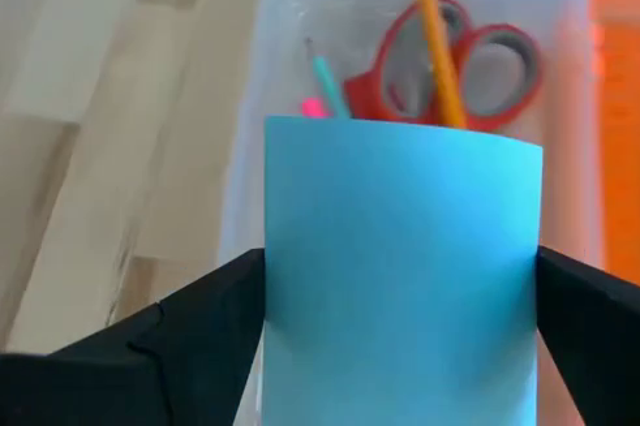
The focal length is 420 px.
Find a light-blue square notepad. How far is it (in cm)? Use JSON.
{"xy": [402, 257], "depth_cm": 8.1}
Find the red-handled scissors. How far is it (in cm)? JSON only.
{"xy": [460, 63], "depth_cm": 18.5}
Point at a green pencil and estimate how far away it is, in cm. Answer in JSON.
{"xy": [326, 85], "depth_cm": 19.6}
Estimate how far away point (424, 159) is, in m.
0.080
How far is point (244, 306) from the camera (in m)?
0.087
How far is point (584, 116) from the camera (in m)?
0.186
